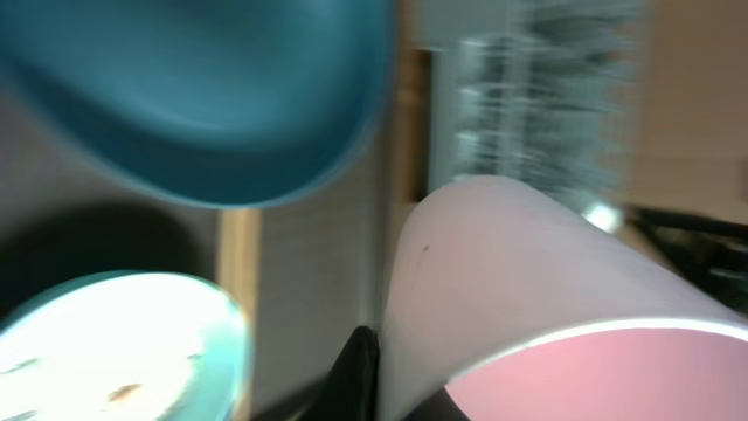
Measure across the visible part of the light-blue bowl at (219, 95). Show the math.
Physical size ≈ 17.9 cm
Edge pixels: (28, 103), (383, 103)
Size in pixels = 383 - 28 = 355 px
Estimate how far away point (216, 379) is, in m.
0.226
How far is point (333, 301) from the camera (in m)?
0.336
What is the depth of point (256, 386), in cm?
29.0
